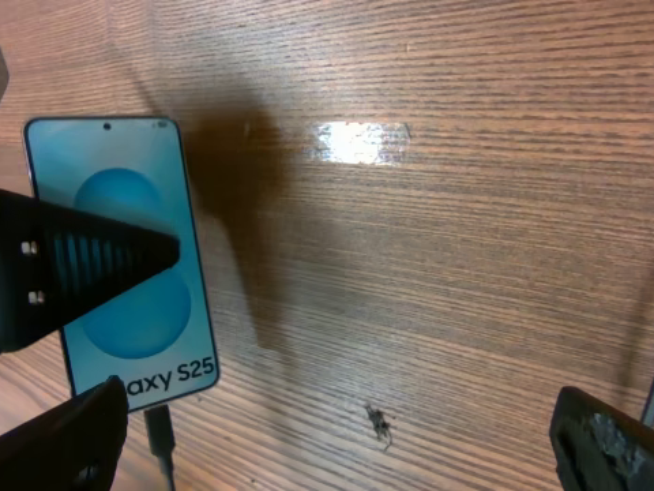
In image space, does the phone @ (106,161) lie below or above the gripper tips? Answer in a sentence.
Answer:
In the photo, the phone @ (106,161) is above the gripper tips.
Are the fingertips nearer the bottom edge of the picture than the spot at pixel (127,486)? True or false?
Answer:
False.
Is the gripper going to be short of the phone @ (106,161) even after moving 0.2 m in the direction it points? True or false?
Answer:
False
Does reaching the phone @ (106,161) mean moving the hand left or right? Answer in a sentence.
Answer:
Relative to the end effector, the phone @ (106,161) falls on the left.
